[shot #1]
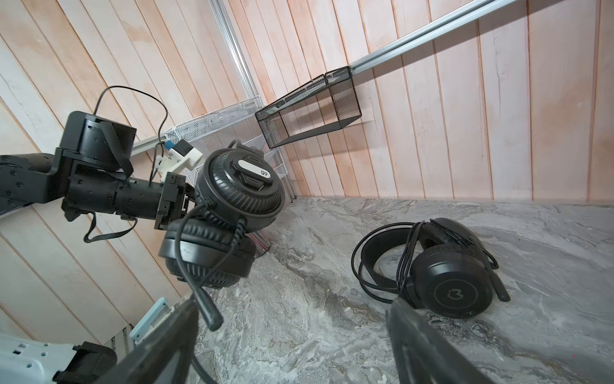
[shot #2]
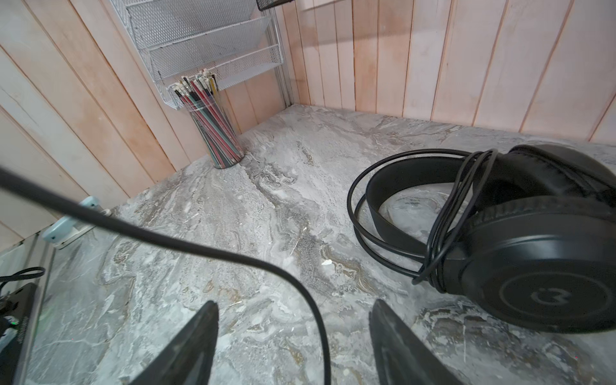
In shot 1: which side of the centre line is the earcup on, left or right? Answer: Right.
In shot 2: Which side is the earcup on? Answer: Right.
